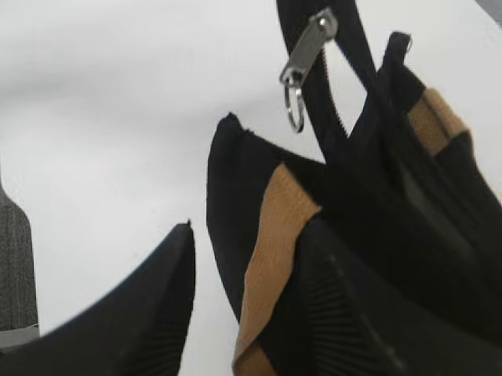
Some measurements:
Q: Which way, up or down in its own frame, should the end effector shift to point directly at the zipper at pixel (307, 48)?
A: Up
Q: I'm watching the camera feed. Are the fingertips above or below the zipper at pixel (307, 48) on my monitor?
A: Below
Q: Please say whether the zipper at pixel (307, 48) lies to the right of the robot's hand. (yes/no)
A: Yes
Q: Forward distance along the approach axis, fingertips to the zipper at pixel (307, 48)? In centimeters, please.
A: ~5.1 centimeters
